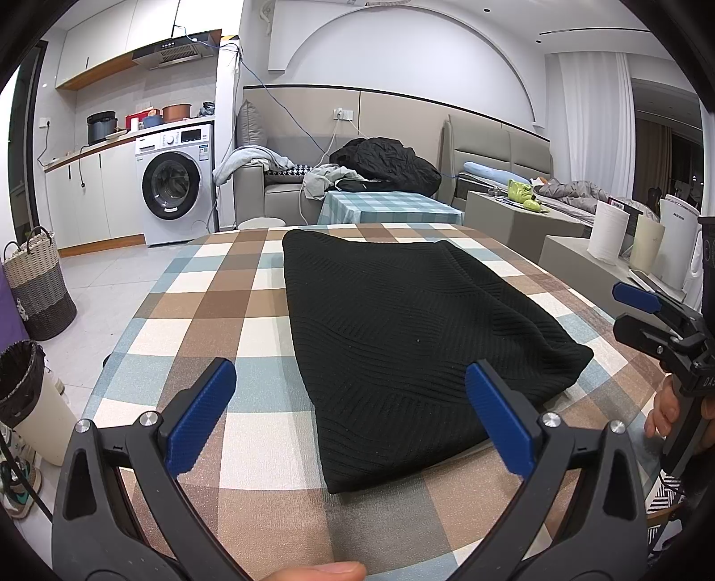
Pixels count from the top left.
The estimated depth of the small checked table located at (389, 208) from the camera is 140 cm.
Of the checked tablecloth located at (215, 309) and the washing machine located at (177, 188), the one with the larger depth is the washing machine.
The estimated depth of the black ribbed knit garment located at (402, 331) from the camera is 29 cm.
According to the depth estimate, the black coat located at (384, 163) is 196 cm from the camera.
